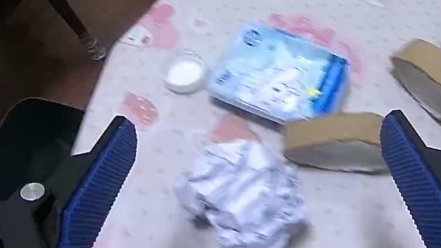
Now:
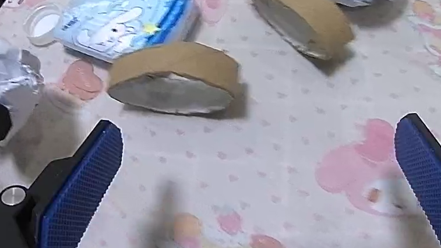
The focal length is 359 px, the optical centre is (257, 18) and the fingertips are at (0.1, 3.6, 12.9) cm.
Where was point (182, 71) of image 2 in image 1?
[366, 138]
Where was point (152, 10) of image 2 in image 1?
[310, 73]
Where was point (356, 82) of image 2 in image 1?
out of view
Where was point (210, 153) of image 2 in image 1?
[370, 205]
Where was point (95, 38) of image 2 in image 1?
[258, 96]
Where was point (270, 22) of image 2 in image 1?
[408, 91]
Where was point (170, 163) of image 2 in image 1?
[336, 215]
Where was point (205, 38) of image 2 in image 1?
[356, 101]
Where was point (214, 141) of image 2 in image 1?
[372, 195]
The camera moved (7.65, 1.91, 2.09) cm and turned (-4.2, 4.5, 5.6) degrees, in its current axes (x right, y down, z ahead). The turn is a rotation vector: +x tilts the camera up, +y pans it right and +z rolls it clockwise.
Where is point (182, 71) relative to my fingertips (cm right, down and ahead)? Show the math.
Same point in image 1: (366, 138)
Lens distortion: too large to triangulate
Depth by eye: about 14.7 cm
Right of the camera = (x - centre x) * depth / focal length = (182 - 257) * 14.7 / 359 = -3.1 cm
Down from the camera = (y - centre y) * depth / focal length = (71 - 18) * 14.7 / 359 = 2.2 cm
From the fingertips = (right, down, depth) - fingertips = (-3.1, 2.2, 14.7) - (0.1, 3.6, 12.9) = (-3.2, -1.4, 1.8) cm
Between the fingers? no
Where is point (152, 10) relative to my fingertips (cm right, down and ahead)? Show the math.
Same point in image 1: (310, 73)
Lens distortion: small
Corrected for the turn = (310, 73) rotated by (4.2, -4.5, -5.6) degrees = (285, 42)
Disparity in x = 285 - 152 = 133 px
Pixels from centre = 285 - 257 = 28 px
Depth = (focal length * move right - pixels from centre * move ahead) / disparity = (359 * 7.65 - 28 * 2.09) / 133 = (2746.35 - 58.52) / 133 = 2687.83 / 133 = 20.2 cm
Right of the camera: about -6.1 cm
Down from the camera: about -0.4 cm
From the fingertips = (right, down, depth) - fingertips = (-6.1, -0.4, 20.2) - (0.1, 3.6, 12.9) = (-6.2, -4.0, 7.3) cm
Between the fingers? no
